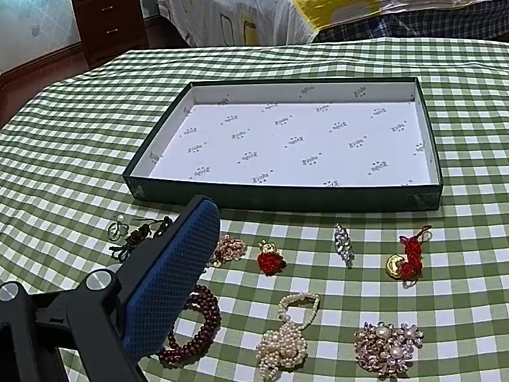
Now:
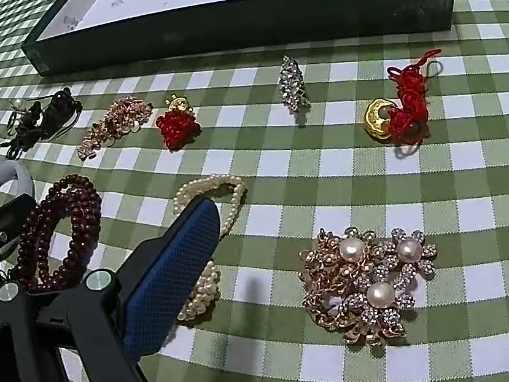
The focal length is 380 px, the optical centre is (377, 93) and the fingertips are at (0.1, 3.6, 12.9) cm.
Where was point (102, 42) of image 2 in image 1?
[202, 193]
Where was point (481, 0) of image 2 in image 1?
[460, 186]
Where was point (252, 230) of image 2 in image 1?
[325, 322]
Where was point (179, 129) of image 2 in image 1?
[274, 264]
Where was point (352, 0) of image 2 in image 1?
[376, 195]
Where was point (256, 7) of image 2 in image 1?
[316, 193]
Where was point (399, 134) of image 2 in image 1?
[405, 275]
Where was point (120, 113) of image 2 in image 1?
[224, 247]
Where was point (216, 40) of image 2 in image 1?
[288, 206]
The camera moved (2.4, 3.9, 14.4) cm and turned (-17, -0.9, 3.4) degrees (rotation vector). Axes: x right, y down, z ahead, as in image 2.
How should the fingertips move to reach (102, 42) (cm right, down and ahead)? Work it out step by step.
Match in image 1: (202, 193)
Lens distortion: too large to triangulate
Depth ≈ 20.3 cm
Right of the camera ≈ -18.3 cm
Down from the camera ≈ -3.4 cm
Offset = (right, down, depth) - fingertips = (-18.3, -3.4, 20.3) - (0.1, 3.6, 12.9) = (-18.4, -7.0, 7.4) cm
Between the fingers? no
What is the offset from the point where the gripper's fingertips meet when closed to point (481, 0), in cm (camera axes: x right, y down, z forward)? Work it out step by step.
Match in image 1: (460, 186)
Lens distortion: too large to triangulate
Depth ≈ 24.3 cm
Right of the camera ≈ 7.0 cm
Down from the camera ≈ -6.3 cm
Offset = (right, down, depth) - fingertips = (7.0, -6.3, 24.3) - (0.1, 3.6, 12.9) = (6.9, -9.9, 11.4) cm
Between the fingers? no
